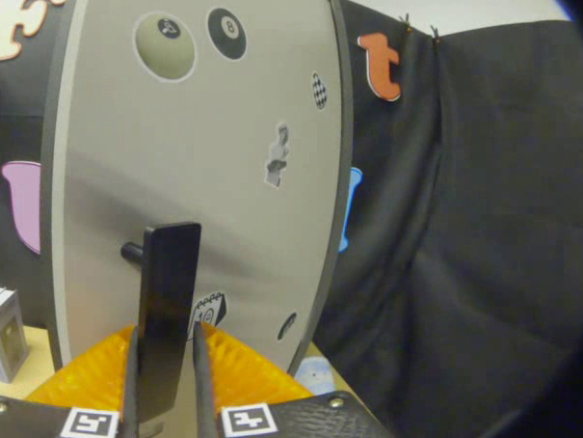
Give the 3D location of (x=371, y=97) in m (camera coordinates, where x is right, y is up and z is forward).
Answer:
(0.325, 0.477, 1.059)

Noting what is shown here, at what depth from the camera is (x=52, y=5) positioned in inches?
20.12

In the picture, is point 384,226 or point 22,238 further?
point 384,226

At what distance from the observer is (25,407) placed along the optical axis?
1.86 inches

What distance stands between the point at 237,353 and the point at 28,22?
1.053m

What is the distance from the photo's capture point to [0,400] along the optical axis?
0.044 meters

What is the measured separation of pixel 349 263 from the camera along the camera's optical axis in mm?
1192

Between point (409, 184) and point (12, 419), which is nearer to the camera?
point (12, 419)

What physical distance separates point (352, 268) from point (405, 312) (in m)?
0.371

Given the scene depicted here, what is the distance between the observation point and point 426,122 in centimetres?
114.5

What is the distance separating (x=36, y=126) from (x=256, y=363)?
842mm

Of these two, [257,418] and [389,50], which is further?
[389,50]

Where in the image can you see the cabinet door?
(201, 162)

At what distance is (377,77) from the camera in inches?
41.25

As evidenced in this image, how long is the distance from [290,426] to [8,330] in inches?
29.67

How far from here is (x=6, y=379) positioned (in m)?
0.404

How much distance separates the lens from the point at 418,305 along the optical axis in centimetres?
120.9

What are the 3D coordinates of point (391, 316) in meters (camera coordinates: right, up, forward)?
(0.486, -0.486, 1.326)
